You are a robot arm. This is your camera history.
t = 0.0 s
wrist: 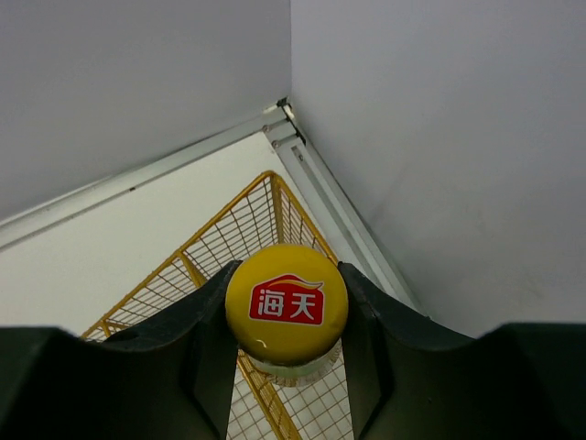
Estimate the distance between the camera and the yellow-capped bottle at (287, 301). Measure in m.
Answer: 0.097 m.
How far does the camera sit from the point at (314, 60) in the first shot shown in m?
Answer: 0.408 m.
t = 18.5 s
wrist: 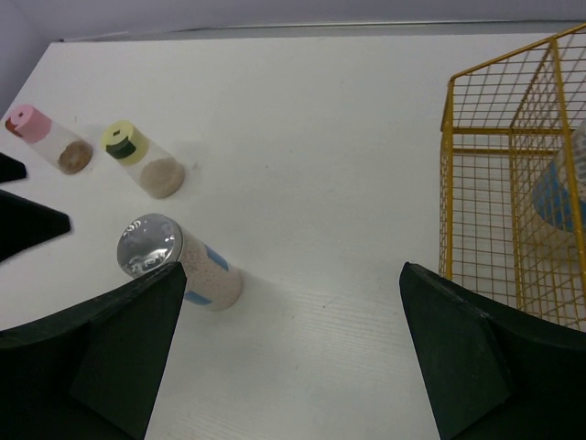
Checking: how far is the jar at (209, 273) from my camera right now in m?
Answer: 0.349 m.
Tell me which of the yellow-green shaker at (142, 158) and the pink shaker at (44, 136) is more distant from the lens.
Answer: My answer is the pink shaker.
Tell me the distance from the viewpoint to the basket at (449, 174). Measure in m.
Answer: The camera is 0.293 m from the basket at (449, 174).
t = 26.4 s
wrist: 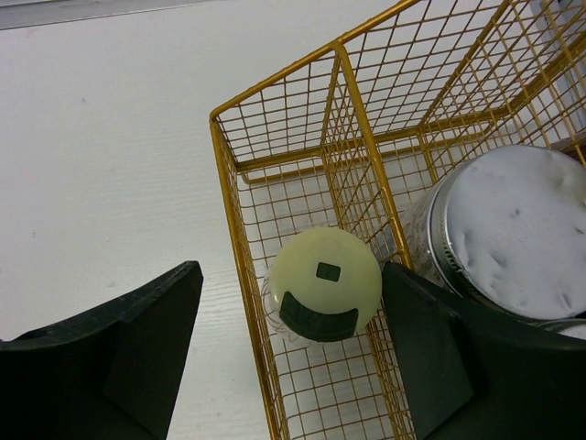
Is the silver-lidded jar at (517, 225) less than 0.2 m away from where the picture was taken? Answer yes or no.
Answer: Yes
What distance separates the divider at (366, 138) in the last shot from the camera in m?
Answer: About 0.152 m from the camera.
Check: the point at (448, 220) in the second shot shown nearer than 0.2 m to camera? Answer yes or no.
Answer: No
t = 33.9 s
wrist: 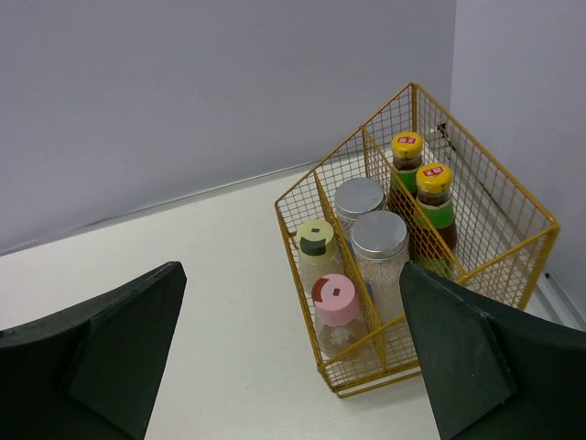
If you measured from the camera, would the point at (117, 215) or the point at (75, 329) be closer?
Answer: the point at (75, 329)
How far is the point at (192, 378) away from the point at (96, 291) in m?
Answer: ~0.291 m
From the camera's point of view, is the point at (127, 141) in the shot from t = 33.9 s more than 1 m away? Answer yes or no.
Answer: No
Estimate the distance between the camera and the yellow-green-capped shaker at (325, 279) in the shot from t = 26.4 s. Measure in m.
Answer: Roughly 0.147 m from the viewpoint.
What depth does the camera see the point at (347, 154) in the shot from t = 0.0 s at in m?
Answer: That's 0.443 m.
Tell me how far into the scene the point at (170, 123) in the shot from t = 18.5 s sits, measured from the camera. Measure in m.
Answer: Approximately 0.569 m.
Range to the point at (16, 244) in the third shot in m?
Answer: Approximately 0.303 m.
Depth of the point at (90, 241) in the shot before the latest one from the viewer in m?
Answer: Roughly 0.302 m from the viewpoint.
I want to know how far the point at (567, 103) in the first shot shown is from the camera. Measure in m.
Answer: That's 0.183 m.
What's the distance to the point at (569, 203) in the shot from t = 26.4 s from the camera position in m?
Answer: Looks like 0.114 m.
